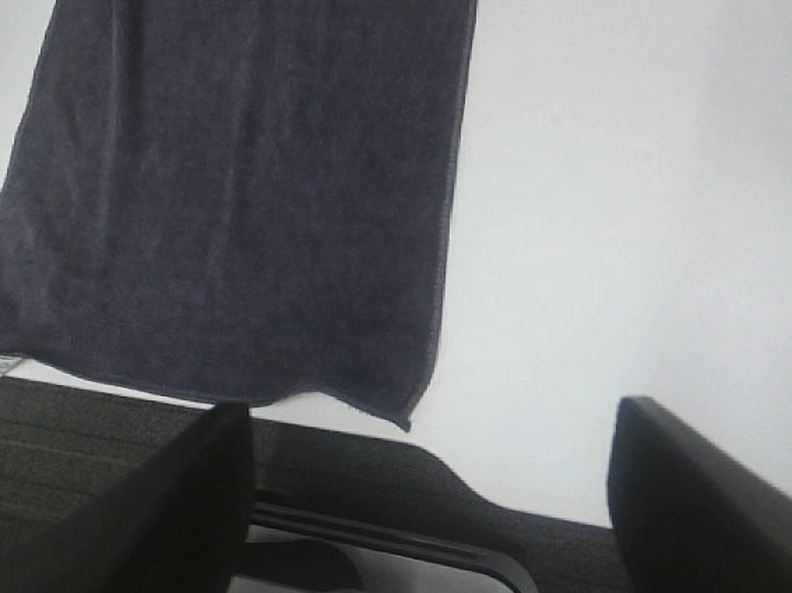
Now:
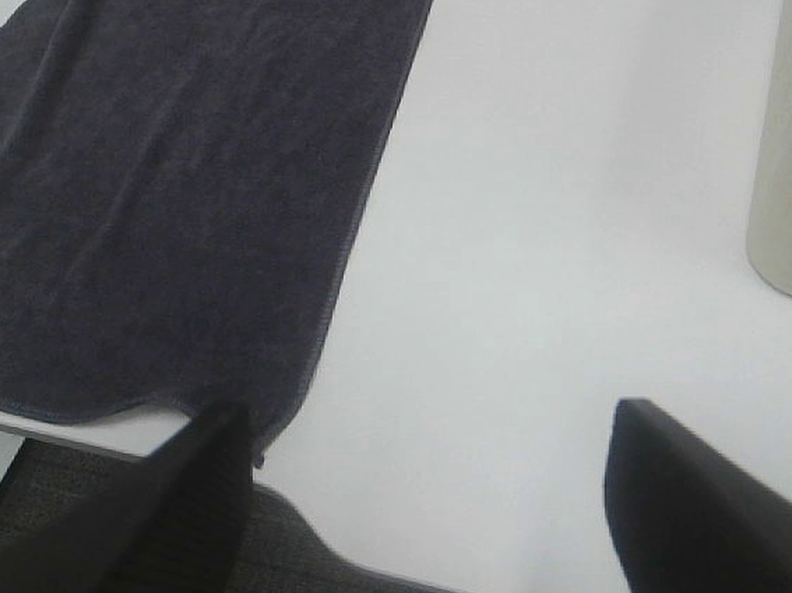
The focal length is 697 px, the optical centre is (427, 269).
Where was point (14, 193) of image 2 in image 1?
[137, 190]
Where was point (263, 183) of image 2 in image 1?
[355, 149]
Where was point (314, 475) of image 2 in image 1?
[453, 433]
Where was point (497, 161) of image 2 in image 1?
[588, 87]
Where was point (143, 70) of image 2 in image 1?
[210, 27]
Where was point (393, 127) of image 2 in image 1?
[473, 60]
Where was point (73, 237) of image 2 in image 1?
[201, 231]
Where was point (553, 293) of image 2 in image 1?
[655, 239]
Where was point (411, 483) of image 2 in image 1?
[535, 436]
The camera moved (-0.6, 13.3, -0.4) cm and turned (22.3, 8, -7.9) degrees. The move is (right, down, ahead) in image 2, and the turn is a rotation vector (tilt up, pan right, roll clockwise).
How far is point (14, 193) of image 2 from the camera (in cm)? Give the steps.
In image 1: (137, 190)
Lens distortion: small
With the camera's turn undone = (137, 190) rotated by (-22.3, -8, 7.9) degrees = (2, 419)
Parallax in y = 419 - 193 = 226 px
Pixels from centre = 419 - 269 = 150 px
Depth = (focal length · move down - pixels from centre · move ahead) / parallax = (697 · 13.3 - 150 · (-0.4)) / 226 = (9270.1 - (-60)) / 226 = 9330.1 / 226 = 41.3 cm
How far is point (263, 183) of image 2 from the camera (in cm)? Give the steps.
In image 1: (355, 149)
Lens distortion: small
With the camera's turn undone = (355, 149) rotated by (-22.3, -8, 7.9) degrees = (251, 408)
Parallax in y = 408 - 183 = 225 px
Pixels from centre = 408 - 269 = 139 px
Depth = (focal length · move down - pixels from centre · move ahead) / parallax = (697 · 13.3 - 139 · (-0.4)) / 225 = (9270.1 - (-55.6)) / 225 = 9325.7 / 225 = 41.4 cm
